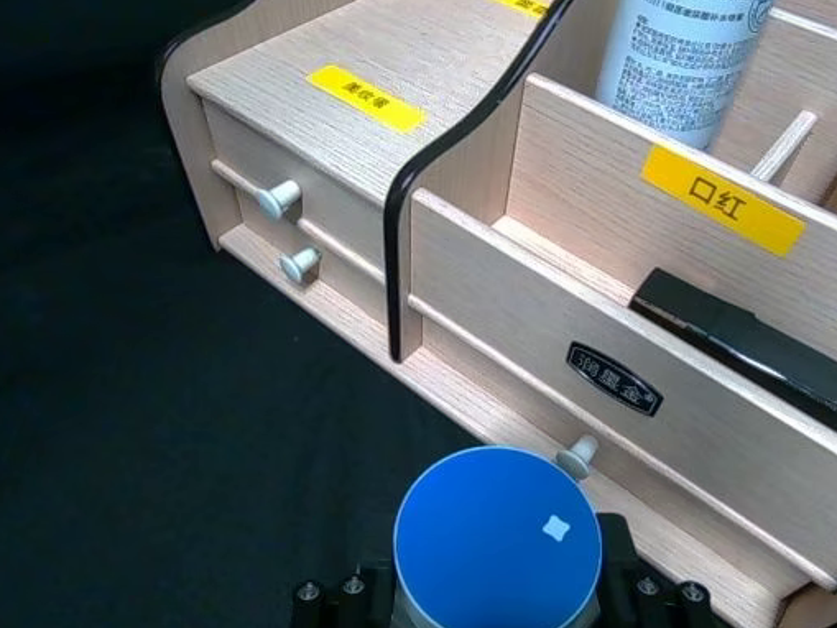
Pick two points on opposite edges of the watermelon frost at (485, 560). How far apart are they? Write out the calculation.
Real size ≈ 4.7 cm
Opposite edges: (393, 559), (602, 563)
Size in pixels = √((602 − 393)² + (563 − 559)²) = 209 px
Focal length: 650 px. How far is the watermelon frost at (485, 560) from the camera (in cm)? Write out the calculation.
Distance from the camera = focal length × real size ÷ size in pixels = 650 × 4.7 ÷ 209 = 14.6 cm
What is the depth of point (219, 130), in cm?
24.9
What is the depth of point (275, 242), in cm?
28.5
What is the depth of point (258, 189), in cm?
25.6
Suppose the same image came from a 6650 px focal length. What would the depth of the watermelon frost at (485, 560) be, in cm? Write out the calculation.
Distance from the camera = focal length × real size ÷ size in pixels = 6650 × 4.7 ÷ 209 = 149.5 cm
